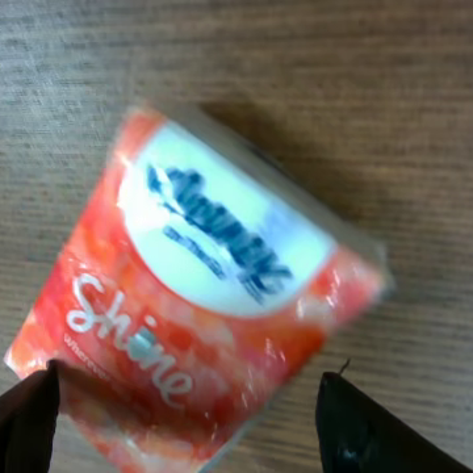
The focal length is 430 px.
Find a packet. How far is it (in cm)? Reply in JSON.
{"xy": [212, 273], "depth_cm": 7.9}
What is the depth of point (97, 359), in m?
0.093
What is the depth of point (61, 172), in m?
0.112
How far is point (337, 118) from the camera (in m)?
0.090
